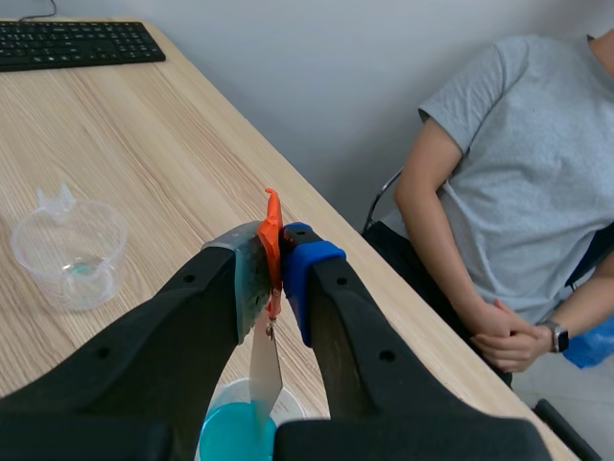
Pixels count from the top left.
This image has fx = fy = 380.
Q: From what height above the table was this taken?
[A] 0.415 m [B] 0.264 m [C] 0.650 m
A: [A]
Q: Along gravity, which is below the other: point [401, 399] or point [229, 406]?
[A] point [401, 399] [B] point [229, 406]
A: [B]
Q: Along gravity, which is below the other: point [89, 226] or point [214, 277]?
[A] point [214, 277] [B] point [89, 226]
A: [B]
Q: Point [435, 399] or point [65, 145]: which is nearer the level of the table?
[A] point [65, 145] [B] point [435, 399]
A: [A]
